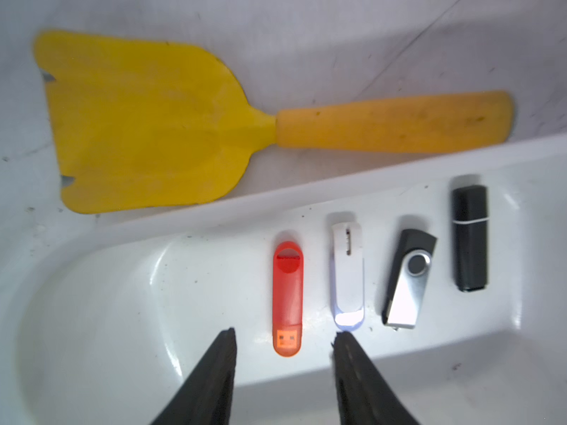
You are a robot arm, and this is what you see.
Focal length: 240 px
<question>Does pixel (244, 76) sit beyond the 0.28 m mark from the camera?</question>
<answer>no</answer>
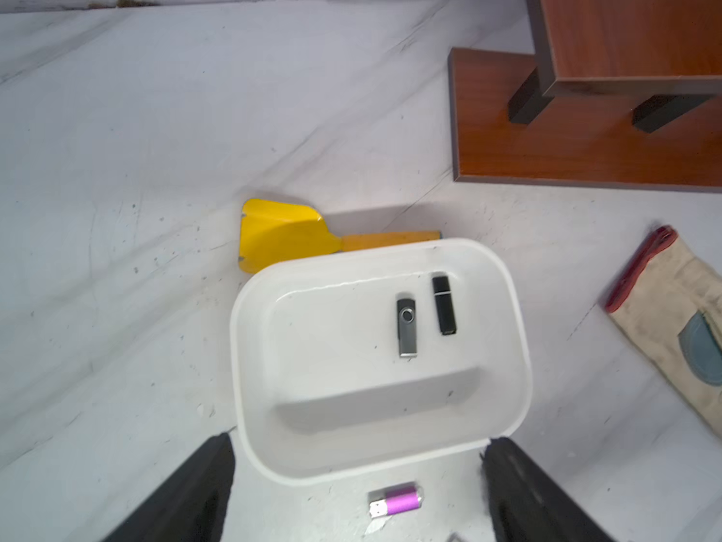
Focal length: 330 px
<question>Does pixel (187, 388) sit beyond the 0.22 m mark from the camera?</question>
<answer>yes</answer>
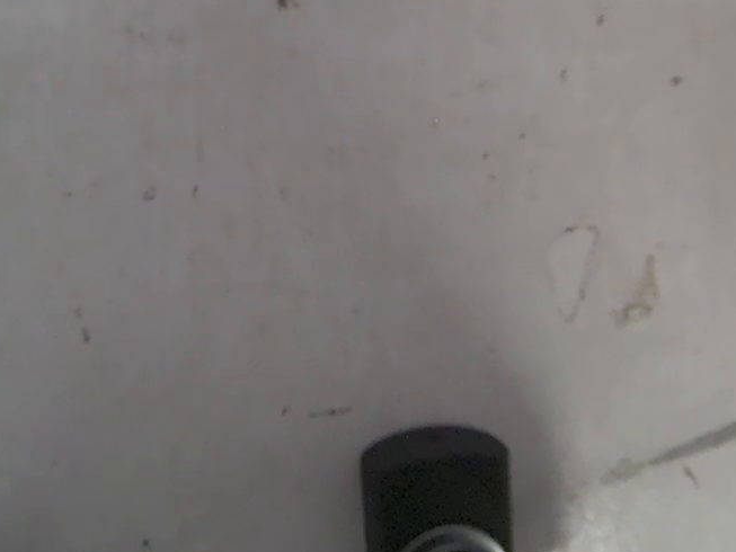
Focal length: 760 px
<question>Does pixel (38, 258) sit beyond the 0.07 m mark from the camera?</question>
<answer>yes</answer>
